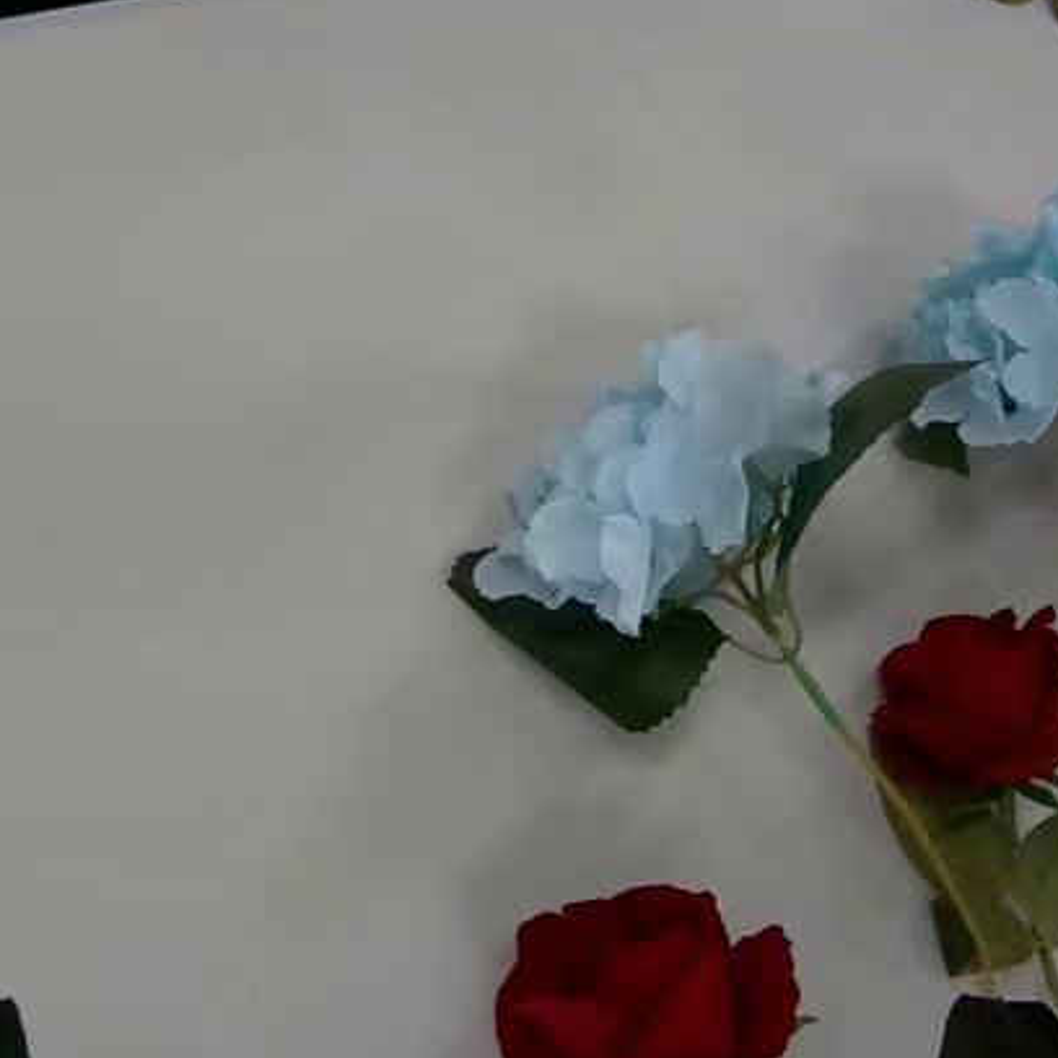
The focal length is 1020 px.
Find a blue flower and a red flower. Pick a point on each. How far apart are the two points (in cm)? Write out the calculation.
Blue flower: at (662, 475), depth ≈ 30.4 cm
Red flower: at (646, 1033), depth ≈ 27.4 cm
Gap across the image ≈ 15.3 cm
Depth gap = 30.4 - 27.4 = 3.0 cm
Straight-line distance = √(gap across the image² + depth gap²) = √(15.3² + 3.0²) = 15.6 cm
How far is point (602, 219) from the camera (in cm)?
44.7
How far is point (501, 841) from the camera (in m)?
0.336
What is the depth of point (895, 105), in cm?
55.8
